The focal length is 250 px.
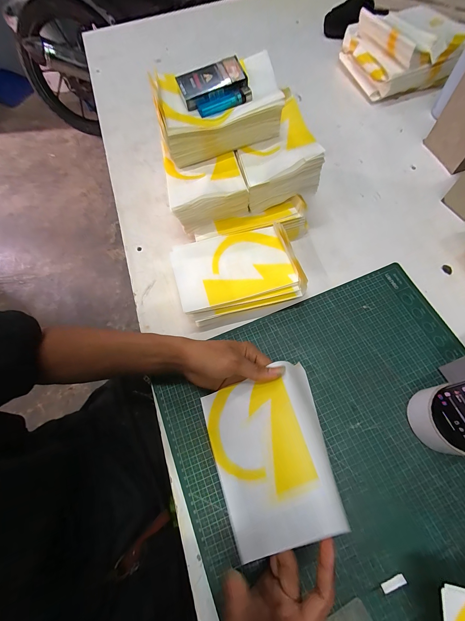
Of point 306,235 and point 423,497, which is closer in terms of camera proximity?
point 423,497

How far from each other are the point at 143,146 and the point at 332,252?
0.502m

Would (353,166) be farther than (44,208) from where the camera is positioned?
No

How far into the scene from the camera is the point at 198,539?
0.287 meters

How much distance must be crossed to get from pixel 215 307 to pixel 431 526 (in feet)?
1.258

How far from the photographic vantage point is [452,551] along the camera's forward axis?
260 millimetres

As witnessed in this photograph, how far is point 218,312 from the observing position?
0.387 meters

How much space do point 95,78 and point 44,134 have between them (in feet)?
5.061

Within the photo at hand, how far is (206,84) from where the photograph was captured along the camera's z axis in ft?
1.334

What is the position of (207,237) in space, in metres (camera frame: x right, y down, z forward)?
(-0.040, -0.116, 0.430)

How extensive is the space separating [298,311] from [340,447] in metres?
0.206

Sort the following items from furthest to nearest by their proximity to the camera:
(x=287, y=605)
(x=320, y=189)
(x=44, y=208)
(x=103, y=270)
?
1. (x=44, y=208)
2. (x=103, y=270)
3. (x=320, y=189)
4. (x=287, y=605)

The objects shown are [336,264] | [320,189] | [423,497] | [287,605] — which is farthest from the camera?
[320,189]

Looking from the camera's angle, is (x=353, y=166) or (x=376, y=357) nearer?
(x=376, y=357)

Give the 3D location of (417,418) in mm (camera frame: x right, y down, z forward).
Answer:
(250, 147, 319)

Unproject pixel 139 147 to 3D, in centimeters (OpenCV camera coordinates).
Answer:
(-21.4, -37.4, 63.2)

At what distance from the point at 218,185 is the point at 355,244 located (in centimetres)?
26.3

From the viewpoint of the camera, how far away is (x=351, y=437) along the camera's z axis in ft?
1.054

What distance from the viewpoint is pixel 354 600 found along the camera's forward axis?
24.9 cm

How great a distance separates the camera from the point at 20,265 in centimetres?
143.6

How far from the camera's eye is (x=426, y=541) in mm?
265

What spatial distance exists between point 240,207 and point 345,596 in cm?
52.8

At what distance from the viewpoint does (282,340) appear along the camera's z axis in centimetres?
39.0
